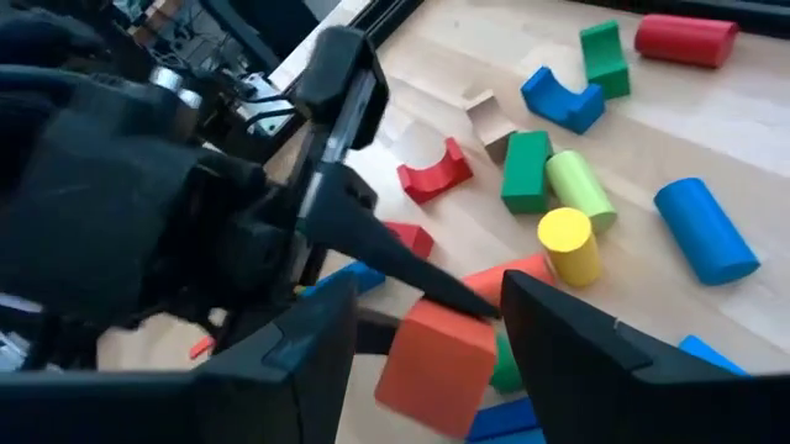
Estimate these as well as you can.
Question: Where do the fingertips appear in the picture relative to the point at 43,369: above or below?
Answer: above

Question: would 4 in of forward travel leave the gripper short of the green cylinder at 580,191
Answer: yep

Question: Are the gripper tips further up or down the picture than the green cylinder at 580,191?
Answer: down

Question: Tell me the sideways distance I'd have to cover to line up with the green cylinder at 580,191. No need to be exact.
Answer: right 12 cm

